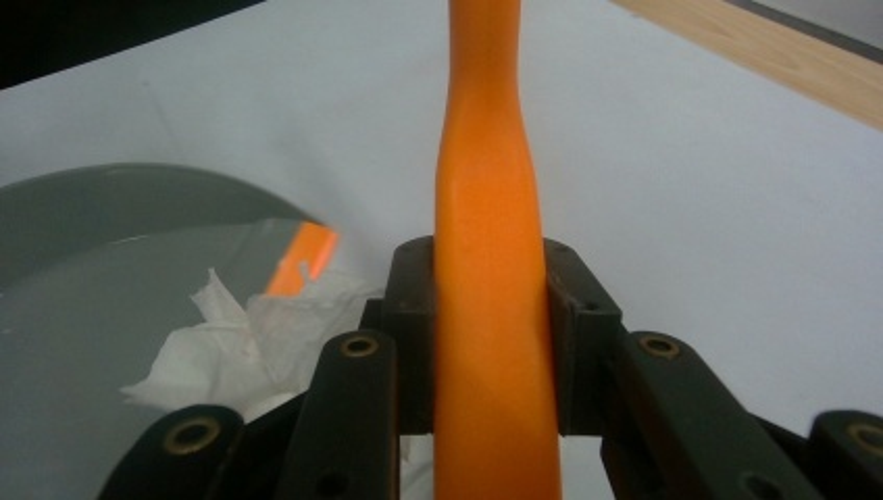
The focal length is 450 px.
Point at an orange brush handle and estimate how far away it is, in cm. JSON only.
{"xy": [494, 390], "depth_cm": 7.8}
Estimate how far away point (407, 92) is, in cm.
27.0
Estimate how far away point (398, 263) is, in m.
0.095
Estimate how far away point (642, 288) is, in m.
0.187
